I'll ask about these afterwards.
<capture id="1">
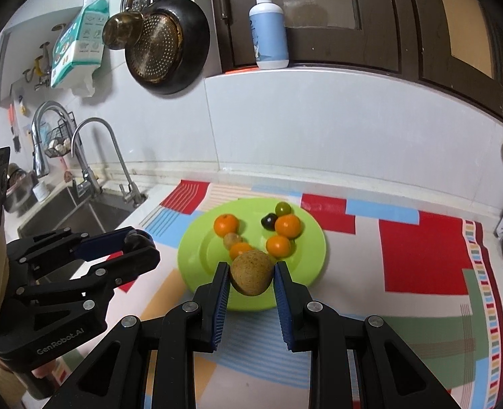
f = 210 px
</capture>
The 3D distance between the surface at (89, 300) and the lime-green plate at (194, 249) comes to 0.23 m.
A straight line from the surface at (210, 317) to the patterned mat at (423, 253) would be 0.35 m long.
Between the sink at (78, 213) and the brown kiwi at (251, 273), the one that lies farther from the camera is the sink.
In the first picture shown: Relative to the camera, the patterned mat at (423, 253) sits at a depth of 0.25 m.
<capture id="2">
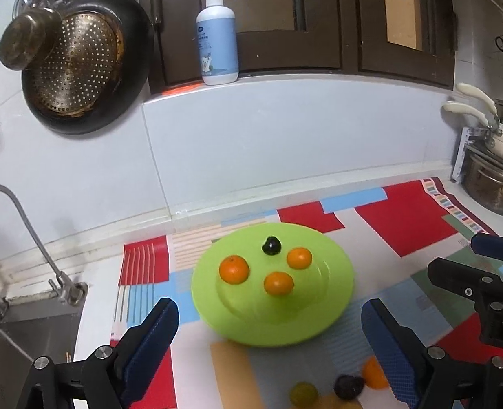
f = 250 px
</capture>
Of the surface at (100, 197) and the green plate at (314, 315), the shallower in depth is the green plate at (314, 315).
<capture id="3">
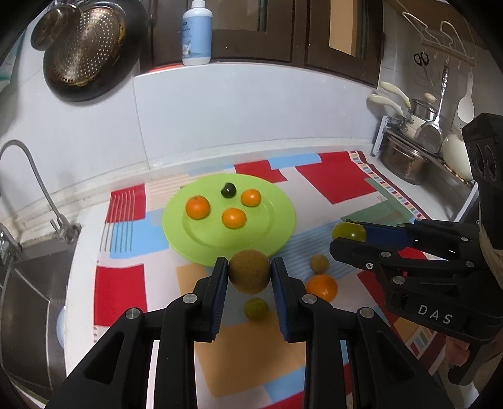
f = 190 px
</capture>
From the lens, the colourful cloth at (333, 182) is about 0.43 m away.
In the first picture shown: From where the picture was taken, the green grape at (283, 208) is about 0.33 m away.
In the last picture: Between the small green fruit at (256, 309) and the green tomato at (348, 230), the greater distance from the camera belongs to the small green fruit.
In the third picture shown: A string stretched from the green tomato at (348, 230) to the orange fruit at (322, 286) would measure 0.09 m.
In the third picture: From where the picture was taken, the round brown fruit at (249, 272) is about 0.11 m away.
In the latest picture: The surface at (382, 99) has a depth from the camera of 0.40 m.
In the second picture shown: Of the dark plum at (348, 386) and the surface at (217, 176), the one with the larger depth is the surface at (217, 176).
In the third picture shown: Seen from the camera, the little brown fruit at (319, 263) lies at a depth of 0.24 m.
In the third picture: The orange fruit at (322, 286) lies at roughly 0.20 m from the camera.
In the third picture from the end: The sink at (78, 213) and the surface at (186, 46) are 0.62 m apart.
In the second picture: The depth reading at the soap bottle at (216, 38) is 0.31 m.
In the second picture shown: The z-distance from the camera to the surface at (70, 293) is 0.34 m.
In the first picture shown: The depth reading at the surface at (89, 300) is 0.07 m.
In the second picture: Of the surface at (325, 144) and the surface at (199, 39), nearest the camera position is the surface at (199, 39).
